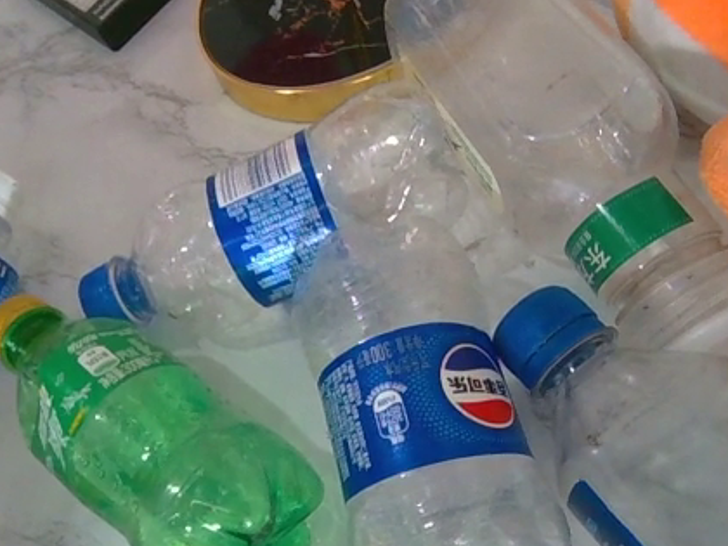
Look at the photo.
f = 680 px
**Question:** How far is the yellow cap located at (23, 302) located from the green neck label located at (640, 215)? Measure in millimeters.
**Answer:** Close to 229mm.

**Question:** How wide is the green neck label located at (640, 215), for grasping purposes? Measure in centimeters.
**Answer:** 1.8cm wide.

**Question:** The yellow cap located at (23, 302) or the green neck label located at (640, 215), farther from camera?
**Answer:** The yellow cap is further away.

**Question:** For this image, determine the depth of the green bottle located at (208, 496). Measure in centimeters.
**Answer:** That's 20.0cm.

